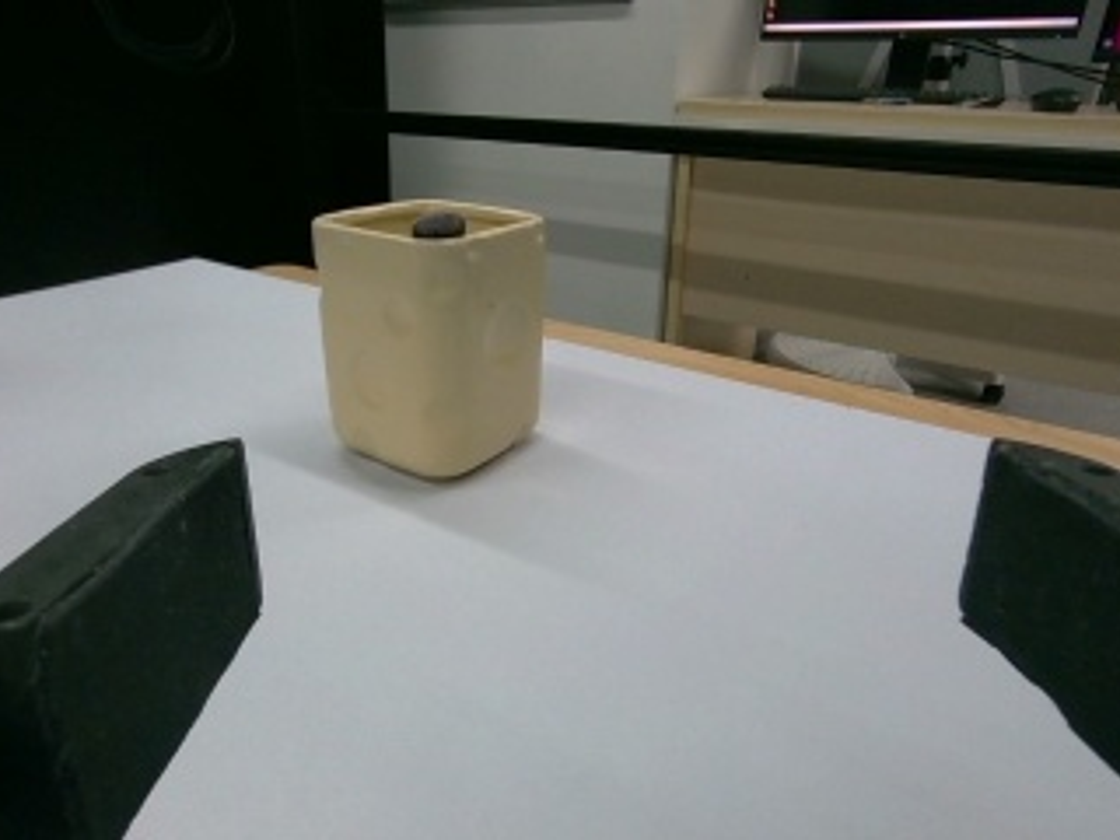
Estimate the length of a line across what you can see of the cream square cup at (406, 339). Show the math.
True span: about 9.7 cm
Edge pixels: (323, 339), (540, 339)
Apparent span = 540 - 323 = 217 px
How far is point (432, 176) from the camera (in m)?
1.819
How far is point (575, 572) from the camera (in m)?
0.281
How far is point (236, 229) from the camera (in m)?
1.639
